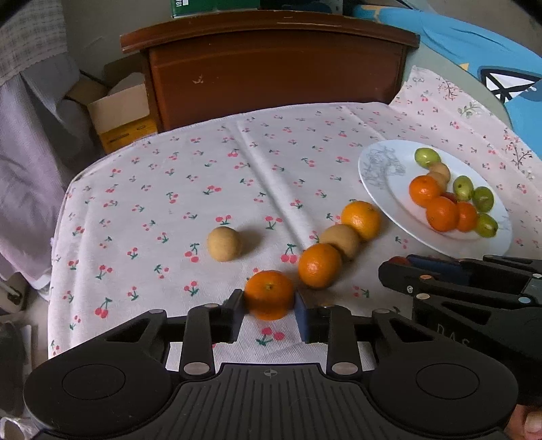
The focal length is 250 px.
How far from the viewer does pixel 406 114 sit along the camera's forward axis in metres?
0.392

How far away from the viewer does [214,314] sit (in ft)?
0.338

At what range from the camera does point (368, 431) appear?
0.123 ft

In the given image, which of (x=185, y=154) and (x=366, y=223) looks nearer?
(x=366, y=223)

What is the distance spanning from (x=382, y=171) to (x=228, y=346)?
0.234 metres

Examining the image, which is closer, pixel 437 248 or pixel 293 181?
pixel 437 248

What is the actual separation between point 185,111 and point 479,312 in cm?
39.4

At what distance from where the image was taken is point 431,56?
305 millimetres

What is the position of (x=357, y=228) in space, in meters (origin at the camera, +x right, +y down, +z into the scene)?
(0.068, -0.004, 0.191)

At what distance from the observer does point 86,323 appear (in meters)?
0.148

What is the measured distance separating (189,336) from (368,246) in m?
0.166

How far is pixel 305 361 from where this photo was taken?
142 millimetres

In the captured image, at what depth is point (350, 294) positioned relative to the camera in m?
0.173

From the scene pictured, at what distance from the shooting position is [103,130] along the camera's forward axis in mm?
387

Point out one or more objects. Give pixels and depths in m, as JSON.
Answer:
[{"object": "mandarin", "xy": [269, 293], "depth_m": 0.142}, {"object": "white plate", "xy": [382, 169], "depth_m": 0.259}, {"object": "cherry-print tablecloth", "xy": [189, 190], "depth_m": 0.249}]

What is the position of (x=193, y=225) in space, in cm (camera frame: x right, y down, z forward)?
(-6.9, -0.7, 21.8)

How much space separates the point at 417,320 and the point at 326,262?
0.240 ft

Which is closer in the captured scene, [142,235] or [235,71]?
[142,235]
